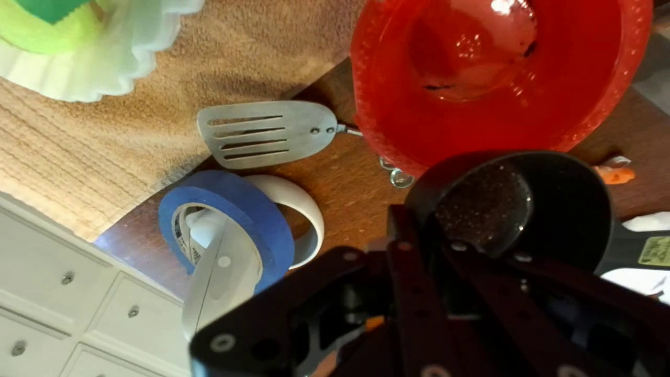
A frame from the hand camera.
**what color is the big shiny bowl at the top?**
red

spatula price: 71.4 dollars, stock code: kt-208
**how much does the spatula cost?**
71.4 dollars

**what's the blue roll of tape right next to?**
it's next to a white ring that looks like another roll of tape.

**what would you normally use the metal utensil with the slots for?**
flipping or lifting food

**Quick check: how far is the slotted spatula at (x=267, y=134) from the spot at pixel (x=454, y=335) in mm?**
193 mm

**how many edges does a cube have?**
12

